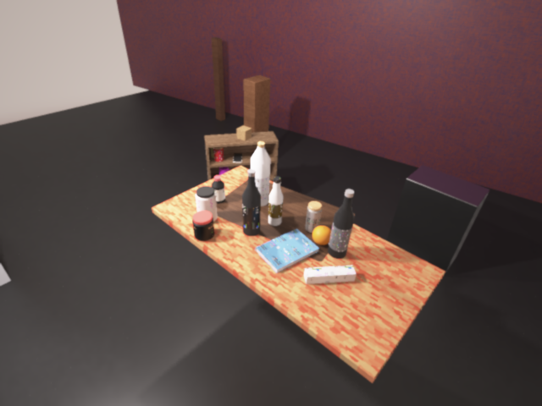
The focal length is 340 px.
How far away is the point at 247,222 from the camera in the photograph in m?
1.41

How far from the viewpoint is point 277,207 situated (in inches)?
57.30

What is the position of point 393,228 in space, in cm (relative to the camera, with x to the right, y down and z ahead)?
(95.6, 20.2, 265.0)

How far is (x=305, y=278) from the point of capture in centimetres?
125.8

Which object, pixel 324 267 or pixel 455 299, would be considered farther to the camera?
pixel 455 299

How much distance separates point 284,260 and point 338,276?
215mm

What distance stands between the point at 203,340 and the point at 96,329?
0.67 m

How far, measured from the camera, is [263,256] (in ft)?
4.39

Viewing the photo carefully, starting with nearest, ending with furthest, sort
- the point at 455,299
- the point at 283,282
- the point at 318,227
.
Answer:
the point at 283,282, the point at 318,227, the point at 455,299

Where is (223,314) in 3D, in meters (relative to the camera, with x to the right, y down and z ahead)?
(-0.310, 0.720, 2.194)

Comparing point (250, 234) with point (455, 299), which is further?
point (455, 299)

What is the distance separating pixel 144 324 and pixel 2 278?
1.07 meters

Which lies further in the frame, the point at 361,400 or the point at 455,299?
the point at 455,299

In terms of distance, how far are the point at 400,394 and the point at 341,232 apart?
1.16 m

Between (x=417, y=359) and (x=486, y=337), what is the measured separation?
1.697ft

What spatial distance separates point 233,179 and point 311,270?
0.76m

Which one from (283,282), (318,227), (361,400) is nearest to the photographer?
(283,282)

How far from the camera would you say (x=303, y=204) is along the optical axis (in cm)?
165.5

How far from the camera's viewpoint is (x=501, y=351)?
2054 millimetres

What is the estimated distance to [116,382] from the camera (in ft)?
5.97

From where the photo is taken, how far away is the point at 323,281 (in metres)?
1.25

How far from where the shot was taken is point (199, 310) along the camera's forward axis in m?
2.21

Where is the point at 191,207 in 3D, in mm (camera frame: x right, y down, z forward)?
(-373, 22, 1600)
